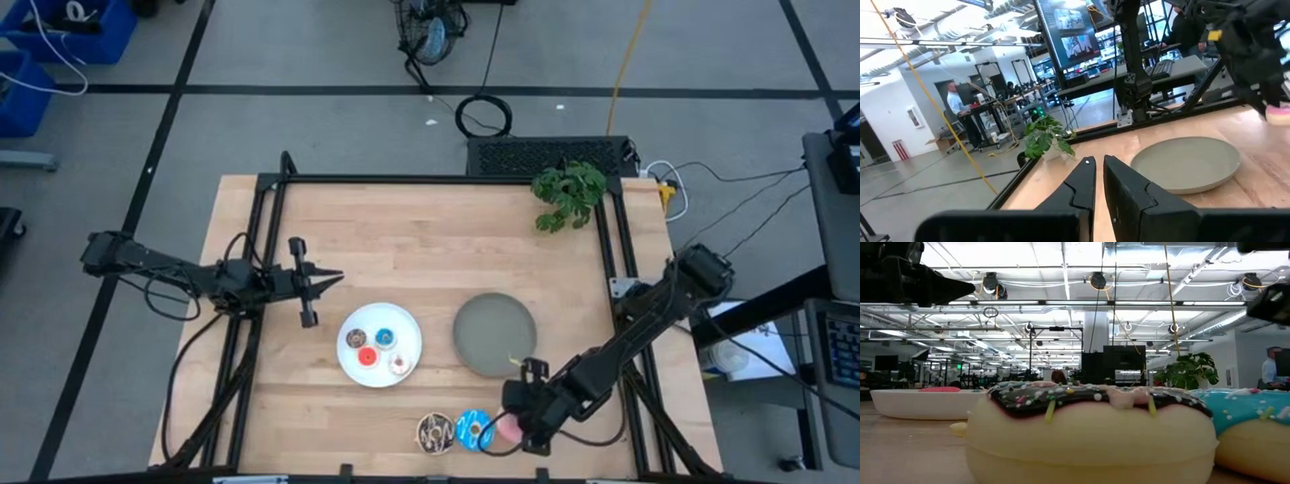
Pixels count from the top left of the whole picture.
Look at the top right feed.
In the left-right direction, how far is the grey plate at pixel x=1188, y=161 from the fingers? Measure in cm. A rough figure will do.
right by 21 cm
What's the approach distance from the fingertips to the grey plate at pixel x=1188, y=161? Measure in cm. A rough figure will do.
29 cm
